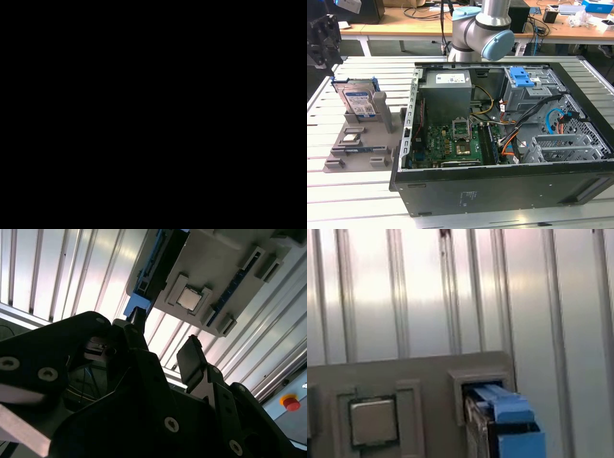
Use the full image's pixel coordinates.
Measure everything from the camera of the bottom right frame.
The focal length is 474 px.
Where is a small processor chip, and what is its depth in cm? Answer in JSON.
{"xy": [374, 421], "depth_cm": 34.3}
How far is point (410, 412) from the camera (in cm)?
34.6
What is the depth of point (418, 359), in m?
0.356
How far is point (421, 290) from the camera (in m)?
0.366
